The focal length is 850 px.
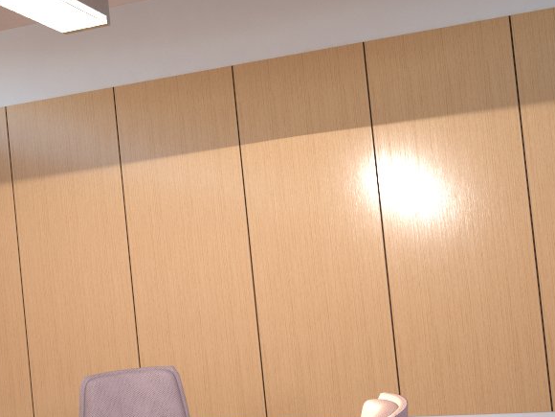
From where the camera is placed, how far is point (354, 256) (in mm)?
6662

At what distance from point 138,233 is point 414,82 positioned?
258 cm

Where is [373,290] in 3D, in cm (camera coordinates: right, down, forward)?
(74, 64, 661)

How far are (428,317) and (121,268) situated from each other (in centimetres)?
261

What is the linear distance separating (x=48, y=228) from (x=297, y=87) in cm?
253

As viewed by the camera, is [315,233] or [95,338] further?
[95,338]

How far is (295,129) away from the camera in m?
6.83

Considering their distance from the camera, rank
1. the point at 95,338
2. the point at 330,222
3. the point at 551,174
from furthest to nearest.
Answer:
the point at 95,338 → the point at 330,222 → the point at 551,174

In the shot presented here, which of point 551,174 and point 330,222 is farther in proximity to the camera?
point 330,222

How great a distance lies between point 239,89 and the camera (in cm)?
697

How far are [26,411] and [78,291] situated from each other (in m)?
1.21

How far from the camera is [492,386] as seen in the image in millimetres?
6347

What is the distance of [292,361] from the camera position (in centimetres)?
677

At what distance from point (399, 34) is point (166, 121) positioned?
2029 millimetres

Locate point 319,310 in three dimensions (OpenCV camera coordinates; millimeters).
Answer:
(329, 804, 6725)

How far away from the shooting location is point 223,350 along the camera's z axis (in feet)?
22.7

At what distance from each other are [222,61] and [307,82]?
75cm

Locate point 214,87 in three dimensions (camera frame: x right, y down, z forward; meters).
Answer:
(-0.52, -0.99, 7.02)

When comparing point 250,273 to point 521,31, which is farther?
point 250,273

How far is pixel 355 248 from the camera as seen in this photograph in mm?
6660

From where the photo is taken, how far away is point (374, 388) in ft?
21.6

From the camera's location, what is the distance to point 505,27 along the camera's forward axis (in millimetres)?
6414

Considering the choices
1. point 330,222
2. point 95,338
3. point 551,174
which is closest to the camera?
point 551,174
